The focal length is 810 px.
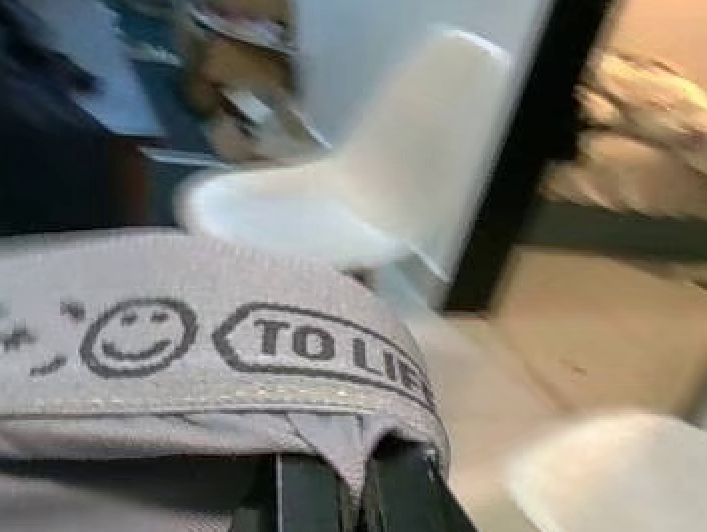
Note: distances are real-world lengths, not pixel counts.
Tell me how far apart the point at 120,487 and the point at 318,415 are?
3.6cm

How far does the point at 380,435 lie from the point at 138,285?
0.168 feet

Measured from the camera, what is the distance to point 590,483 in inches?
36.67

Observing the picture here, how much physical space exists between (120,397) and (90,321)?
0.02 m

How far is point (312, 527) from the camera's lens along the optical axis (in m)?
0.08

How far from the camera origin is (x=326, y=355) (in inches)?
4.18

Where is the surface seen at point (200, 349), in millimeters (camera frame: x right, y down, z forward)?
(-21, 11, 109)

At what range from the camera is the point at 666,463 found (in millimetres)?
1004

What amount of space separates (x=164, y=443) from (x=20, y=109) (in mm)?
794

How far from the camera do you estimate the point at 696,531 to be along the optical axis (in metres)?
0.91

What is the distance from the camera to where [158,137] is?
2.835ft

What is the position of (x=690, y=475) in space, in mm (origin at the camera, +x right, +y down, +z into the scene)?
(398, 249, 995)

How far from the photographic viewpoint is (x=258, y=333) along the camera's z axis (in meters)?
0.11

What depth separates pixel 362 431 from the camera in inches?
3.66

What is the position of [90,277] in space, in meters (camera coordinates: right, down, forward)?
(-0.043, 0.002, 0.130)

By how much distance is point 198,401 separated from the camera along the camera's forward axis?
10.1 centimetres

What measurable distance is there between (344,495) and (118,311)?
0.05m
